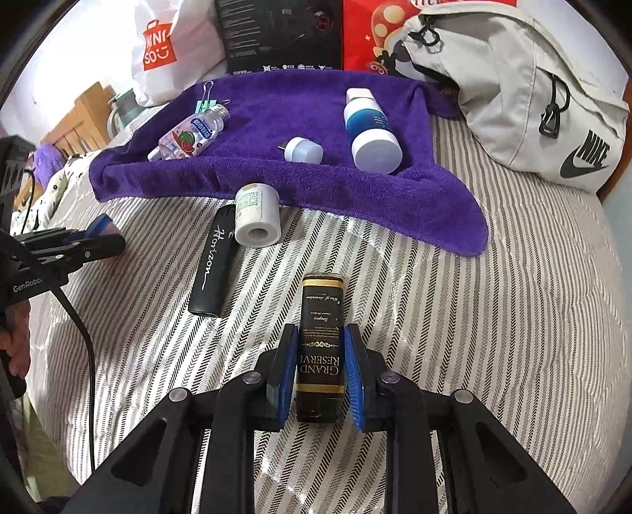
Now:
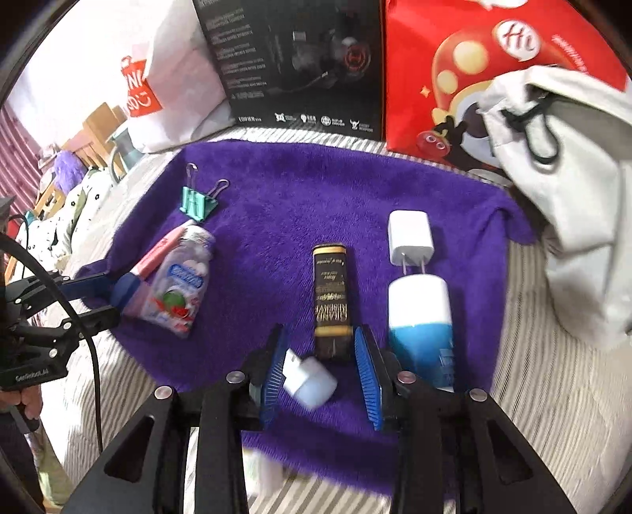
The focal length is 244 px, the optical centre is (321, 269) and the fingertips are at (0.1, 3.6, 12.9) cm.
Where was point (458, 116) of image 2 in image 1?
[390, 50]
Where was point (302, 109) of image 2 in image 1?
[284, 61]
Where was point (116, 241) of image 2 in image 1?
[137, 133]
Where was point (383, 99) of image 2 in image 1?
[341, 47]
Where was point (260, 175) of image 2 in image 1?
[256, 92]
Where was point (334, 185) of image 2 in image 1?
[310, 92]
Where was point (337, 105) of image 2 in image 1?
[309, 56]
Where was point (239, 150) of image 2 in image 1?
[241, 78]
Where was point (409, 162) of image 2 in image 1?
[358, 72]
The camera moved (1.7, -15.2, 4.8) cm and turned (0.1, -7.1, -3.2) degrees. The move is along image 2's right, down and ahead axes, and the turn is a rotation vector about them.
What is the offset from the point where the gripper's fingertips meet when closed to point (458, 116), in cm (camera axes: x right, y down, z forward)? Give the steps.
Match in image 1: (390, 50)
Lens distortion: too large to triangulate
Depth ≈ 15.1 cm
Right of the camera ≈ 11.5 cm
Down from the camera ≈ -12.8 cm
From the fingertips = (right, down, depth) - fingertips = (11.5, -12.8, 15.1) - (0.1, 3.6, 12.9) = (11.4, -16.4, 2.2) cm
Would the fingertips close on that exact spot? no
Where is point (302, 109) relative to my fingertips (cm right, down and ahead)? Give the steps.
Match in image 1: (284, 61)
Lens distortion: too large to triangulate
Depth ≈ 23.9 cm
Right of the camera ≈ -2.2 cm
Down from the camera ≈ -18.5 cm
From the fingertips = (right, down, depth) - fingertips = (-2.2, -18.5, 23.9) - (0.1, 3.6, 12.9) = (-2.3, -22.1, 11.0) cm
Would the fingertips close on that exact spot? no
